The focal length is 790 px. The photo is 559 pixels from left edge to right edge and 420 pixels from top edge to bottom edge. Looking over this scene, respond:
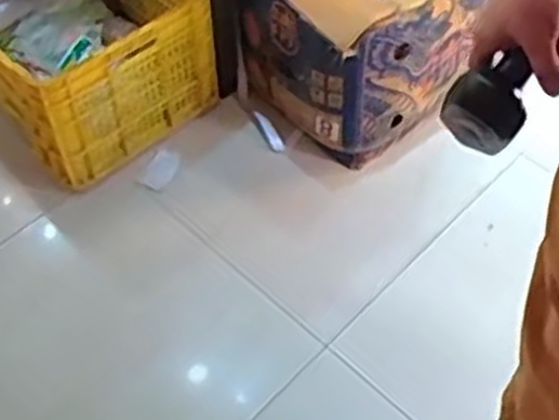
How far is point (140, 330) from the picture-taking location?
154.8 centimetres

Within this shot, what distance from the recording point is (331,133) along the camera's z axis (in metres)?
1.676

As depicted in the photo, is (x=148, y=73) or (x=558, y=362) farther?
(x=148, y=73)

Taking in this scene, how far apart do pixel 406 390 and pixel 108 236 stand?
66.6 cm

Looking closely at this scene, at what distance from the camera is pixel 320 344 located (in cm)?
147.6

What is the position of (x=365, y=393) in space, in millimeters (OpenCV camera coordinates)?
(156, 330, 1492)

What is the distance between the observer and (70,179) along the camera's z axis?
1.690 m

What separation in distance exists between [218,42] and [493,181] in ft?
2.179

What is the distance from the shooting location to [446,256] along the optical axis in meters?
1.602

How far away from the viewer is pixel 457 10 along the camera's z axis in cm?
157.8

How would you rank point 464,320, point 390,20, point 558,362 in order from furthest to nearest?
point 464,320 > point 390,20 > point 558,362

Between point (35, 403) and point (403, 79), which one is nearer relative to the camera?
point (35, 403)

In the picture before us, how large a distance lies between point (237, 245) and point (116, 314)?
0.281 m

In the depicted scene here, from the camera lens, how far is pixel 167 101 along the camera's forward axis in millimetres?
1722

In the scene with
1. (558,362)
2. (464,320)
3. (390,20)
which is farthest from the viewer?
(464,320)

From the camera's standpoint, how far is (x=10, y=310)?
1516 mm

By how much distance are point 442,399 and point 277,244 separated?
43.2cm

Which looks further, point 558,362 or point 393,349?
point 393,349

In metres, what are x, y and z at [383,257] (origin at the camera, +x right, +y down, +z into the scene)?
(0.205, 0.090, 1.595)

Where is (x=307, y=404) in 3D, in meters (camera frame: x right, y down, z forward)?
(0.048, 0.339, 1.447)

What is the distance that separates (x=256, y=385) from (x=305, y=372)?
90 millimetres

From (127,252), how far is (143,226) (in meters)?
0.072

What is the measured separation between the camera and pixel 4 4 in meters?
1.924
